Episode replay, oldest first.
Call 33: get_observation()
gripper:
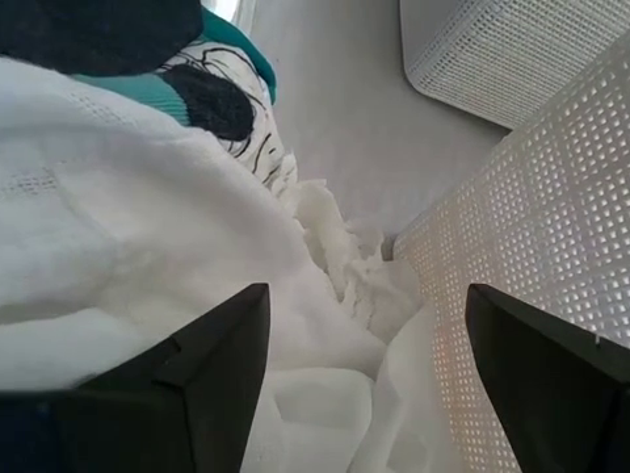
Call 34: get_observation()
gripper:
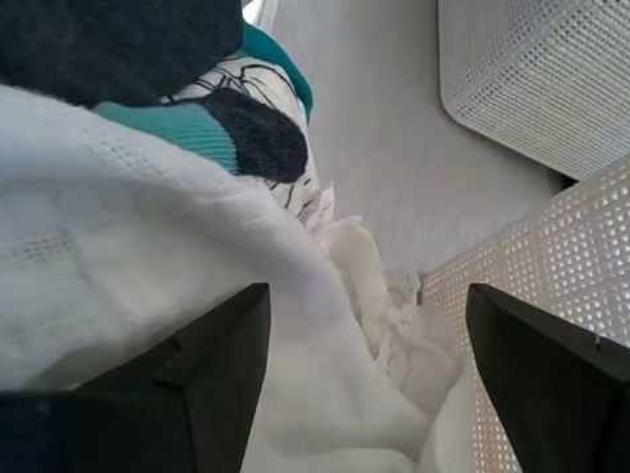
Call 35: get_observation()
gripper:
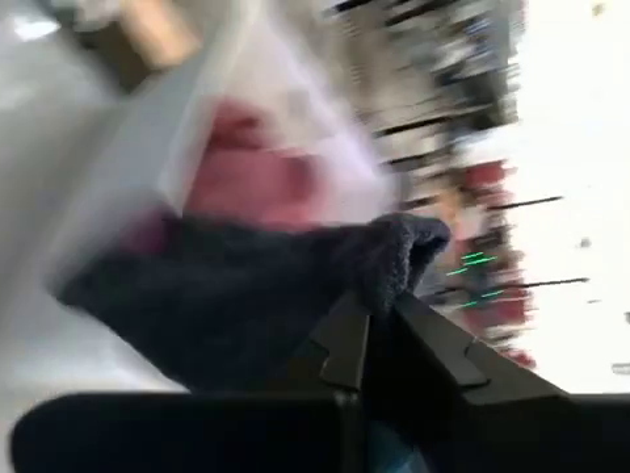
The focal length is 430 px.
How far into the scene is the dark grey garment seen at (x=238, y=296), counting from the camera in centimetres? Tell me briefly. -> 12.9 cm.
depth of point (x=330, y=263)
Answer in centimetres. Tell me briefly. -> I'd say 11.6 cm.
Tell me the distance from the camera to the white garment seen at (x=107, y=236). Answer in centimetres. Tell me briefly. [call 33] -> Its depth is about 10.0 cm.
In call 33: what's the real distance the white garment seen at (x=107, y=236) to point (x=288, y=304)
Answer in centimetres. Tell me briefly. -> It comes to 7.8 cm.
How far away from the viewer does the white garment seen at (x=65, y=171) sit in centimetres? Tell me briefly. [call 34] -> Close to 6.7 cm.
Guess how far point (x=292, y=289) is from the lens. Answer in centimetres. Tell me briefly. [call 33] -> Point (x=292, y=289) sits about 16.8 cm away.
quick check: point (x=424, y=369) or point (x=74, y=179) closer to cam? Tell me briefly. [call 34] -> That would be point (x=74, y=179).
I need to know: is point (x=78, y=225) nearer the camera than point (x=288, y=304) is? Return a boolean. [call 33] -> true
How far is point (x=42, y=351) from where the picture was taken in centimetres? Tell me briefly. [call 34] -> Close to 6.8 cm.
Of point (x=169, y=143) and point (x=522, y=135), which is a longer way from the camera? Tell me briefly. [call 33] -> Point (x=522, y=135), I'd say.
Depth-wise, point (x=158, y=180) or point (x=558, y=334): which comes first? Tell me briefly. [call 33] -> It's point (x=558, y=334).
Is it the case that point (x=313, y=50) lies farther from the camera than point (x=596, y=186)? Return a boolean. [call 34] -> true
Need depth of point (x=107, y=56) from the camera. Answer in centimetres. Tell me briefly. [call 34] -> The depth is 13.6 cm.
